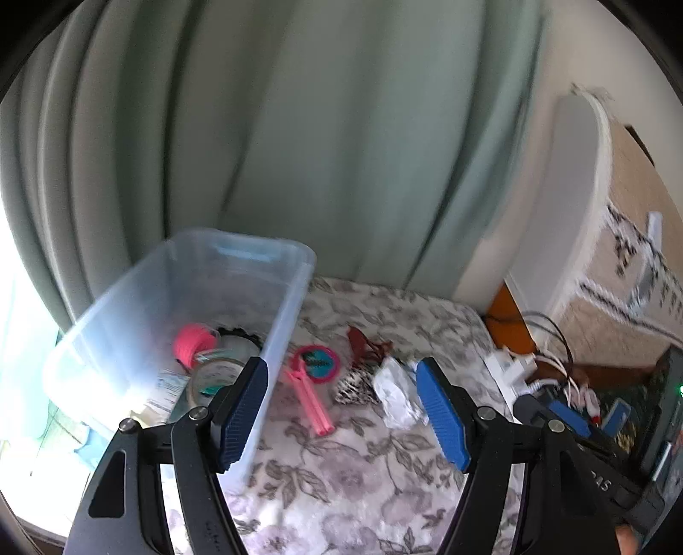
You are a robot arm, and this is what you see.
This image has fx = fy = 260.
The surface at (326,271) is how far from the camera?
53.8 cm.
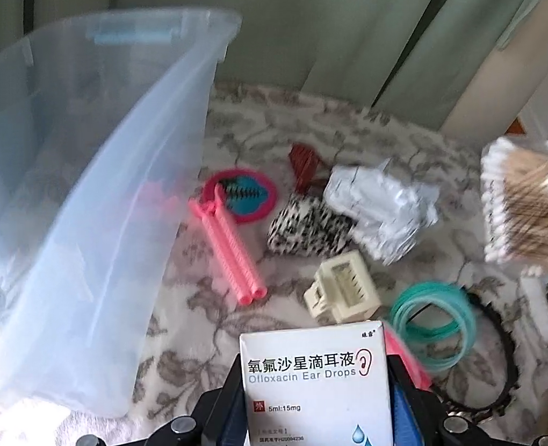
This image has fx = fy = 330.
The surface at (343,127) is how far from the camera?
43.3 cm.
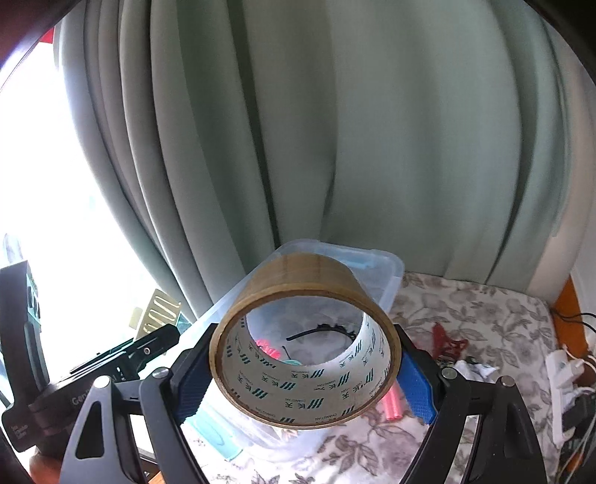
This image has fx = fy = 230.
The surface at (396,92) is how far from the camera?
26.4 cm.
